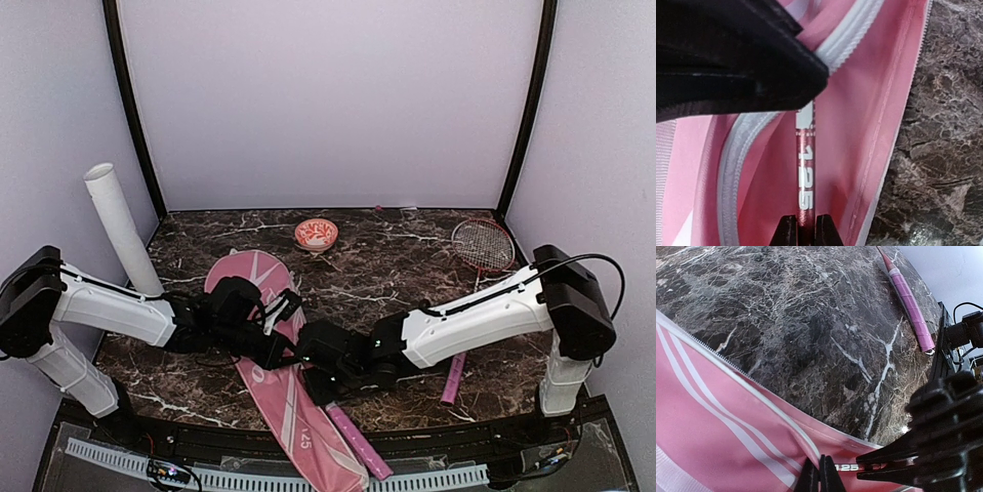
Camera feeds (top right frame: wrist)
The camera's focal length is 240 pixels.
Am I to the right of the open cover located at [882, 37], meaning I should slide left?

no

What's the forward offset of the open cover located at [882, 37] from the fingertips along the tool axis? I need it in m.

Roughly 0.047 metres.

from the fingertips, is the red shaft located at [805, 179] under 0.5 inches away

no

